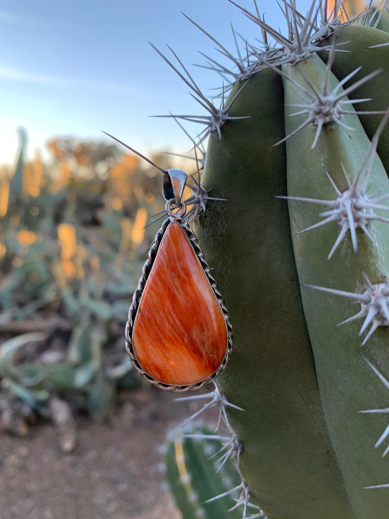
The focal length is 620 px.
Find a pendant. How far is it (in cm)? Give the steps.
Location: (177, 306)
Edge pixels: (172, 169), (180, 390)
Apparent size = √((180 − 172)² + (390 − 169)²) = 221 px
True size ≈ 5.8 cm
Distance from the camera = focal length × true size ÷ apparent size = 620 × 5.8 ÷ 221 = 16.3 cm
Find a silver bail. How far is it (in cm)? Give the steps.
Location: (174, 185)
Edge pixels: (175, 206), (176, 169)
Apparent size = √((176 − 175)² + (206 − 169)²) = 37 px
True size ≈ 1.0 cm
Distance from the camera = focal length × true size ÷ apparent size = 620 × 1.0 ÷ 37 = 16.8 cm
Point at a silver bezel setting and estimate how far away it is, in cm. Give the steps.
Location: (139, 295)
Edge pixels: (172, 216), (177, 390)
Apparent size = √((177 − 172)² + (390 − 216)²) = 174 px
True size ≈ 4.7 cm
Distance from the camera = focal length × true size ÷ apparent size = 620 × 4.7 ÷ 174 = 16.7 cm
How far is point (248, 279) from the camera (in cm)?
16.9
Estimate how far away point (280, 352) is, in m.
0.171
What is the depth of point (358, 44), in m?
0.164
